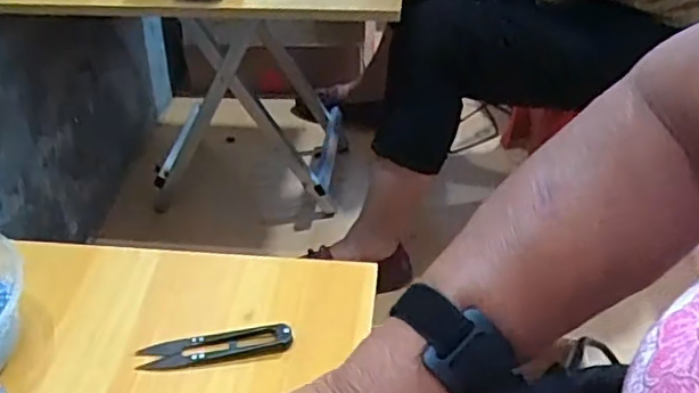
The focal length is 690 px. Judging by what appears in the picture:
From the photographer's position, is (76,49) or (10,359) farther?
(76,49)

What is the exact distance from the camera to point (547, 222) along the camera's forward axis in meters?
0.320

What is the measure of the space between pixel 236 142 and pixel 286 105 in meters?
0.189

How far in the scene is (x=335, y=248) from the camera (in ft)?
3.865

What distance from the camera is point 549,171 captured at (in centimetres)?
33.8

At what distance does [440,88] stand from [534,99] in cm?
16.6

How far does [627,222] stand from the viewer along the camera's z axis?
0.318 meters

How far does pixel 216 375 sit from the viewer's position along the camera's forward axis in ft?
1.439

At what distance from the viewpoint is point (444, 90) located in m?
1.052

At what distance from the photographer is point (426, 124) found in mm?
1046

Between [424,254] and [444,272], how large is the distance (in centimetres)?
96.1

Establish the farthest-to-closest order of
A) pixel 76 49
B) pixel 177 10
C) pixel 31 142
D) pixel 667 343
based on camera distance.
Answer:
pixel 76 49
pixel 31 142
pixel 177 10
pixel 667 343

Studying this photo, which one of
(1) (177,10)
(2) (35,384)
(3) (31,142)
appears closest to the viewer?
(2) (35,384)

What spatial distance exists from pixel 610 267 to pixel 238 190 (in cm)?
119.5

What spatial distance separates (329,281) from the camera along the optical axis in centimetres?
49.9

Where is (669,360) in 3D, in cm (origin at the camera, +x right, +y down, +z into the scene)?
(10.4, 5.4, 22.9)

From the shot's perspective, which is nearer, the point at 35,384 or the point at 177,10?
the point at 35,384

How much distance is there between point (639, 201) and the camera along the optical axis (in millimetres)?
315

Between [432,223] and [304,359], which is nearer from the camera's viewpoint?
[304,359]

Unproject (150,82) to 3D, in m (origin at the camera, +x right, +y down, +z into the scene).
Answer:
(-0.473, -0.269, 1.612)

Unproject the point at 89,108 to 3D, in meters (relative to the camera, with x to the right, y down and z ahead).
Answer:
(-0.520, -0.174, 1.343)

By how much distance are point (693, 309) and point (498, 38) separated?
33.16 inches

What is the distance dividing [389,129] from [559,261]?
29.00 inches
